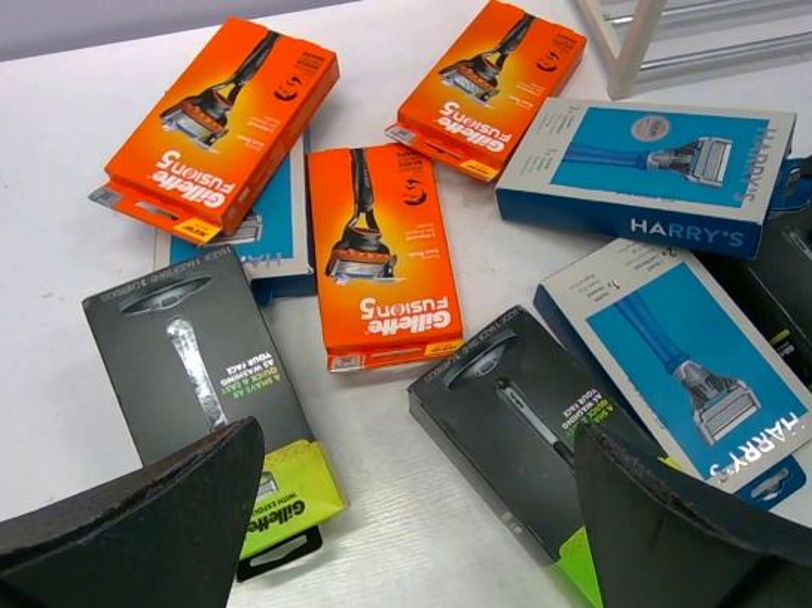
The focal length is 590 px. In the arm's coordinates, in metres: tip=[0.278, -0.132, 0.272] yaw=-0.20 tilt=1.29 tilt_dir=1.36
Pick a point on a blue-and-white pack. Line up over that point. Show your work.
Blue-and-white pack: pixel (683, 177)
Spot straight below the gripper: (424, 543)
Error right in the picture ≈ 0.174 m
Error up in the picture ≈ 0.236 m
Picture right, in the arm's axes = (cos(yaw), sin(yaw)) = (cos(-0.20), sin(-0.20)) = (0.980, -0.199)
Picture up, in the arm's axes = (-sin(yaw), cos(yaw)) = (0.199, 0.980)
Move = error right × picture right + error up × picture up = 0.174 × (0.980, -0.199) + 0.236 × (0.199, 0.980) = (0.217, 0.197) m
New position = tip + move = (0.278, -0.132) + (0.217, 0.197) = (0.495, 0.065) m
Length of the move = √(0.217² + 0.197²) = 0.293 m
Lined up before the move (within 0.02 m)? 0.293 ≥ 0.02, so no
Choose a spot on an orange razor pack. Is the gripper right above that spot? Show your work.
Orange razor pack: pixel (470, 110)
Spot straight below the gripper: (424, 543)
Error right in the picture ≈ 0.029 m
Error up in the picture ≈ 0.340 m
Picture right, in the arm's axes = (cos(yaw), sin(yaw)) = (cos(-0.20), sin(-0.20)) = (0.980, -0.199)
Picture up, in the arm's axes = (-sin(yaw), cos(yaw)) = (0.199, 0.980)
Move = error right × picture right + error up × picture up = 0.029 × (0.980, -0.199) + 0.340 × (0.199, 0.980) = (0.096, 0.327) m
New position = tip + move = (0.278, -0.132) + (0.096, 0.327) = (0.374, 0.195) m
Length of the move = √(0.096² + 0.327²) = 0.341 m
Lined up (within 0.02 m)? 0.341 ≥ 0.02, so no
